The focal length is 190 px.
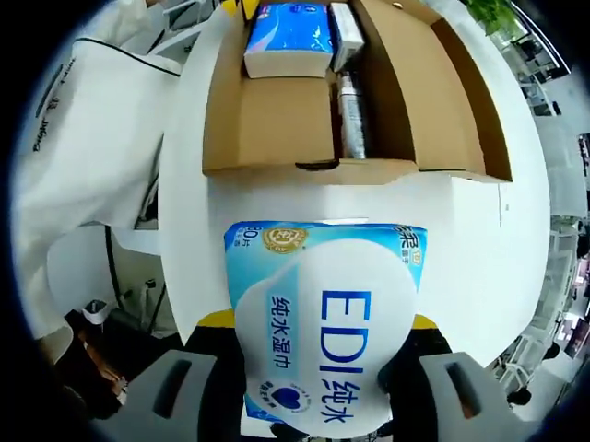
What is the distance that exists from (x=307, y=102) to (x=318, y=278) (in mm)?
217

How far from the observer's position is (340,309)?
6.1cm

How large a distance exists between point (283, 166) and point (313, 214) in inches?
3.73

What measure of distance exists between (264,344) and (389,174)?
153 mm

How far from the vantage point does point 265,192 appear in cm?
20.4

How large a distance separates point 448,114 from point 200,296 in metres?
0.352

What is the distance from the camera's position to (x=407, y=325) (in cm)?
5.8

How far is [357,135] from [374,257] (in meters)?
0.152

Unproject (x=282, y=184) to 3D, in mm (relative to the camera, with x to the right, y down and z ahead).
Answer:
(-29, -44, 206)

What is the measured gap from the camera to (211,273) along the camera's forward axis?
19.9cm

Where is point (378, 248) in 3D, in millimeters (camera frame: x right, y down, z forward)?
(25, 8, 67)

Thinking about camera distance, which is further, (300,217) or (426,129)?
(300,217)

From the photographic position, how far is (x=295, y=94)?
201 mm

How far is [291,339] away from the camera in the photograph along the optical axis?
2.45 inches

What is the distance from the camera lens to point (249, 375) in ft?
0.208

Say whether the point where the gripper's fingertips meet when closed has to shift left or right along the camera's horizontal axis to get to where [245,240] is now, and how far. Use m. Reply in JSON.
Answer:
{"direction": "left", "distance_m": 0.038}

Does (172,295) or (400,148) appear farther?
(172,295)

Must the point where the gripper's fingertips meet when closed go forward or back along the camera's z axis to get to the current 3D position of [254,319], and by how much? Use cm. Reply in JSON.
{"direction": "back", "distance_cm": 6.1}

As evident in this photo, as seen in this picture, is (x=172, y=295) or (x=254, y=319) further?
(x=172, y=295)

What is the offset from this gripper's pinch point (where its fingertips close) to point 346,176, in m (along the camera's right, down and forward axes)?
(0.020, -0.097, 0.034)

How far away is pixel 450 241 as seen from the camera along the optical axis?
0.232 metres

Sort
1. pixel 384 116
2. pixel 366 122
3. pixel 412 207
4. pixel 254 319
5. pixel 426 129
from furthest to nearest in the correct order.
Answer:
pixel 412 207 > pixel 366 122 > pixel 384 116 > pixel 426 129 > pixel 254 319

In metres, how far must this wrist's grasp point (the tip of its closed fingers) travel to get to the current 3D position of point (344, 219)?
0.109

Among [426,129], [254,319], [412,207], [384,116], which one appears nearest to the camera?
[254,319]

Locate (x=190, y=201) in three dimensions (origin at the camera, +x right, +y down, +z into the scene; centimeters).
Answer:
(-13.8, -2.8, 19.4)

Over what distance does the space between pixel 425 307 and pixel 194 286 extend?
315 mm

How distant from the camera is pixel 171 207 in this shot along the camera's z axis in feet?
0.628
